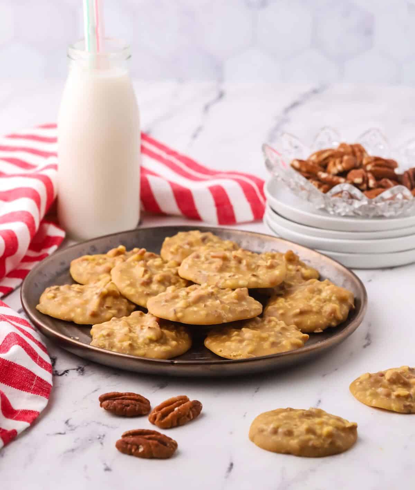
The bottle rim seen at (109,53) has a depth from the camera of 82 cm.
The maximum extent of the plate rim seen at (221,361) is roughly 21 cm.
Of the plate rim seen at (221,361) and the glass milk bottle seen at (98,143), the lower depth value goes to the plate rim.
The real width of the glass milk bottle seen at (98,143) is roughly 6 cm.
